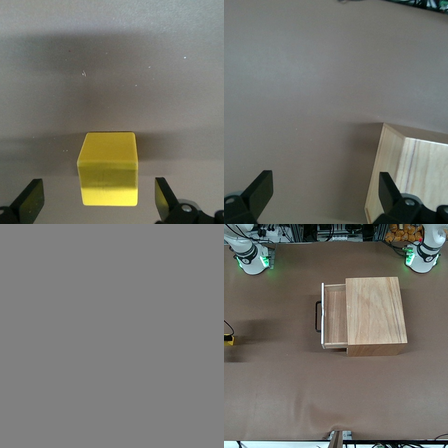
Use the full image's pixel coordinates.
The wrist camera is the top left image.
1. the depth at the spot at pixel (140, 16)?
156 millimetres.
2. The spot at pixel (144, 62) — depth?
170 millimetres.
3. What's the camera's distance to the block located at (108, 168)?
149 millimetres.
4. Estimate how far from the lens the spot at pixel (216, 53) is.
164 millimetres.
5. I'd like the distance from the camera to the spot at pixel (131, 216).
244 millimetres.
6. Depth of the spot at pixel (149, 194) minus depth of the spot at pixel (28, 107)?
37 millimetres.
7. Compute the depth of the spot at pixel (128, 203) in camera coordinates.
159 millimetres.
